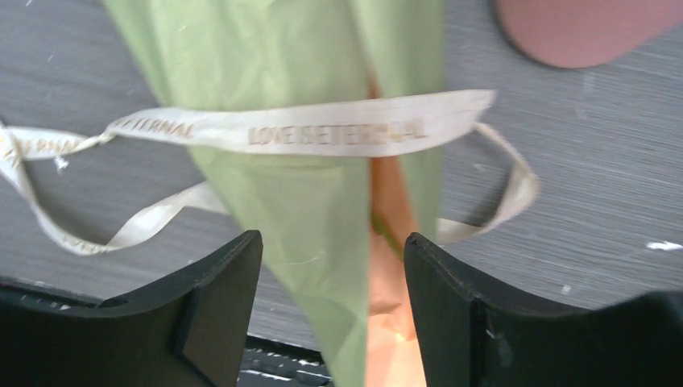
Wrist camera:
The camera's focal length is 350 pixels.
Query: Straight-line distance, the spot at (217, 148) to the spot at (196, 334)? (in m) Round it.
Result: 0.17 meters.
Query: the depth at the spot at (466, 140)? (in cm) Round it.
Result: 28 centimeters.
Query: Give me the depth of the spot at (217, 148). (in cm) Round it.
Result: 23 centimeters.
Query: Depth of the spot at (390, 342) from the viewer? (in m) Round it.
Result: 0.28 meters.
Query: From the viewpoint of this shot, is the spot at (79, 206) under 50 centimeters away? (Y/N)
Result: Y.
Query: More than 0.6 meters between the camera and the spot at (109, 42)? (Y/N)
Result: N.
